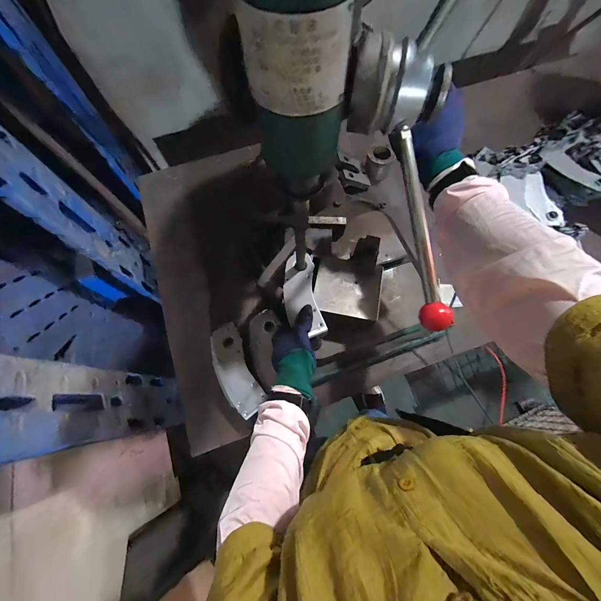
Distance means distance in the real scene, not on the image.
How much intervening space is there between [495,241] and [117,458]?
3.438 feet

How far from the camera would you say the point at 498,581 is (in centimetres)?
15.0

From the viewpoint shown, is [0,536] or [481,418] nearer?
[0,536]

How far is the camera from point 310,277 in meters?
0.53

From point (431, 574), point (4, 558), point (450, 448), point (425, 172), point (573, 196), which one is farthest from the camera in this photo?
point (573, 196)

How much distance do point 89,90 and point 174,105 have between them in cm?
27.5

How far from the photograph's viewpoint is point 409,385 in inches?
50.57

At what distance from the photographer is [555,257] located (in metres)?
0.25

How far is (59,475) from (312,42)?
0.89 meters

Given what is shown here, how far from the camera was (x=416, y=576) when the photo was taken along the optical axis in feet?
0.55

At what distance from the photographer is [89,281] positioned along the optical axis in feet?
2.54

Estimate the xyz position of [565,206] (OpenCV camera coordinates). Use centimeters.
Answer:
(70.7, -25.1, 72.1)

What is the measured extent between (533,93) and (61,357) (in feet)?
5.15

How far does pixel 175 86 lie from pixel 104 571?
58.93 inches

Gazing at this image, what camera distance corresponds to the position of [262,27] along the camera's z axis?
16.7 centimetres

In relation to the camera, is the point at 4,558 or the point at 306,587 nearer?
the point at 306,587

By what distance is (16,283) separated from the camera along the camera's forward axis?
0.59 metres

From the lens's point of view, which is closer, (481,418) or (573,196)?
(573,196)

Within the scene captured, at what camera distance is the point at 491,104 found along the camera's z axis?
77.8 cm

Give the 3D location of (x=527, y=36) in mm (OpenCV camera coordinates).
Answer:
(1018, -1185, 1215)

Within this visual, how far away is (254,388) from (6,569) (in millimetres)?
518

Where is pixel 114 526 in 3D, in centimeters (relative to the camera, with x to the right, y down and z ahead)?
(-48.4, 58.9, 70.5)

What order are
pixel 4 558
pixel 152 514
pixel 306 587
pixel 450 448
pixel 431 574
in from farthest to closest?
pixel 152 514, pixel 4 558, pixel 450 448, pixel 306 587, pixel 431 574
